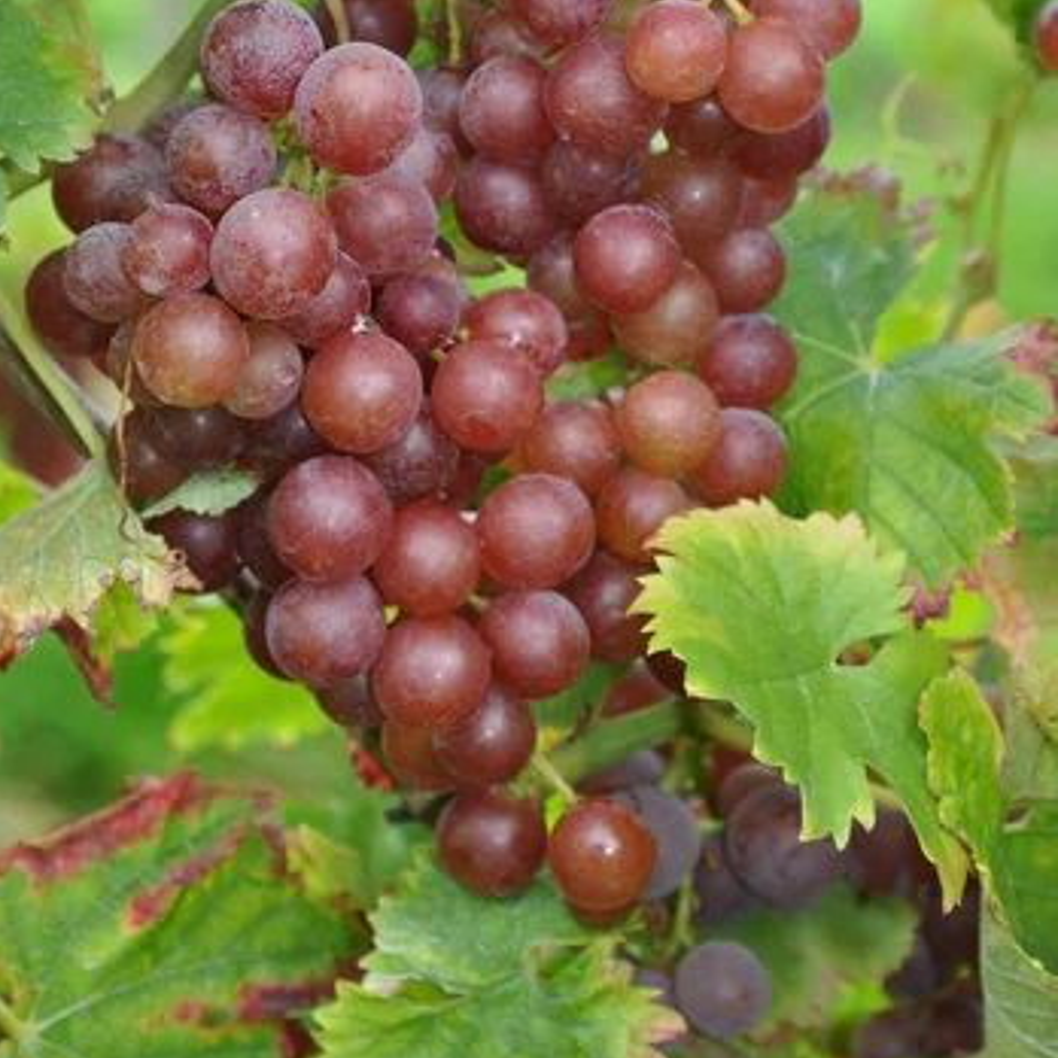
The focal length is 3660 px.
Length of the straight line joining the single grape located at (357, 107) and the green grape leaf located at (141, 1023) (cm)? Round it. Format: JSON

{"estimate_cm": 16}

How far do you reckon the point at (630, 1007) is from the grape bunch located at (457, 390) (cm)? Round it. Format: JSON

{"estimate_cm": 10}

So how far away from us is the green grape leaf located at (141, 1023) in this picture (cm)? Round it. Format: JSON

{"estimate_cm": 58}

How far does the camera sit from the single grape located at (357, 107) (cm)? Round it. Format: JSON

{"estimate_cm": 50}

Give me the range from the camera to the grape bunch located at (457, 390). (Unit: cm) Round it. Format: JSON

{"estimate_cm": 53}

